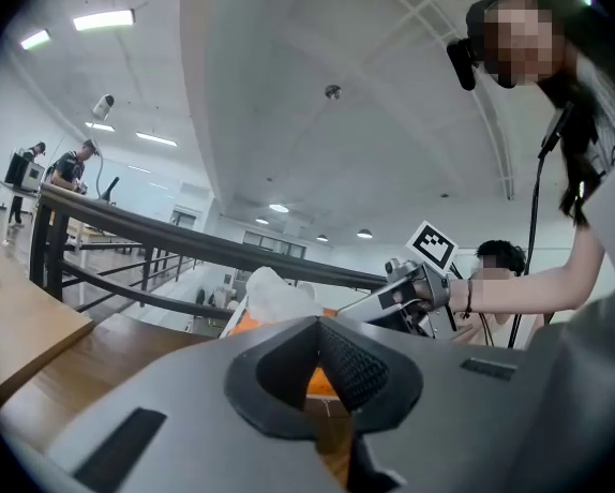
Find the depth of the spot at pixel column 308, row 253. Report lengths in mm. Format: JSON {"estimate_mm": 7102}
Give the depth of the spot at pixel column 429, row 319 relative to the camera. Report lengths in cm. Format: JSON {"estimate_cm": 17}
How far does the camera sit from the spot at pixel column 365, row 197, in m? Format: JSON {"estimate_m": 4.01}
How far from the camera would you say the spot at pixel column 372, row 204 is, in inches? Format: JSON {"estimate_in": 166}
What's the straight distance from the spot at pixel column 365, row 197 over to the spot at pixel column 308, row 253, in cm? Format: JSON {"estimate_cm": 380}
